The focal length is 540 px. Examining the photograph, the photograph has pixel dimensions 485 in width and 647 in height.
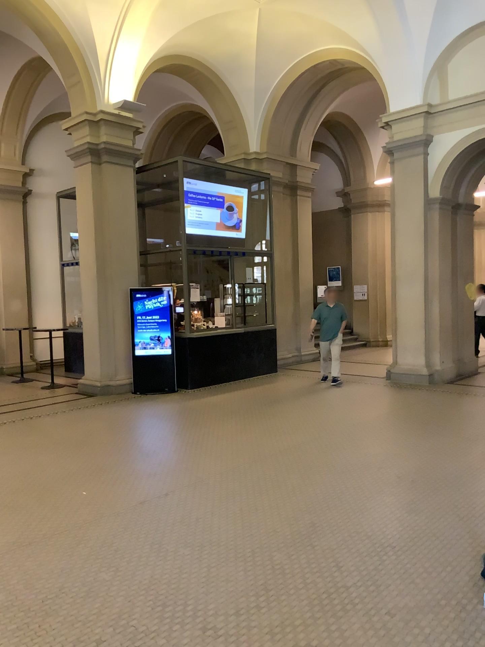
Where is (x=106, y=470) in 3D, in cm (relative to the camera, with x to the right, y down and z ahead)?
(-126, 143, 499)

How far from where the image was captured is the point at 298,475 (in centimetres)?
477

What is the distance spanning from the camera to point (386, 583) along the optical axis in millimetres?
2980

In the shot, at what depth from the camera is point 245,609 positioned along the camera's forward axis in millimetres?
2781

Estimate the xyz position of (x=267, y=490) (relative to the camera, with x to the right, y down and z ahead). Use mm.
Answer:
(216, 1432, 4426)

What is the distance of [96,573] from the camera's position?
3.18 meters

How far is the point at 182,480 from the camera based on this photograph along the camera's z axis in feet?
15.4

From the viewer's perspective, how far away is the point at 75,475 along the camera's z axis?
4.86 metres

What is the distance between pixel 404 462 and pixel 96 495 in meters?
2.76

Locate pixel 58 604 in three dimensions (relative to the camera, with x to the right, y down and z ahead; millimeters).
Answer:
(-983, 1540, 2879)

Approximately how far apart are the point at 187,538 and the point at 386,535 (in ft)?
4.34

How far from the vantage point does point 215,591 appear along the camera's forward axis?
2.95m

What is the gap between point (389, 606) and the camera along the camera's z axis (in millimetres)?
2773

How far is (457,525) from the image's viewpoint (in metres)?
3.66
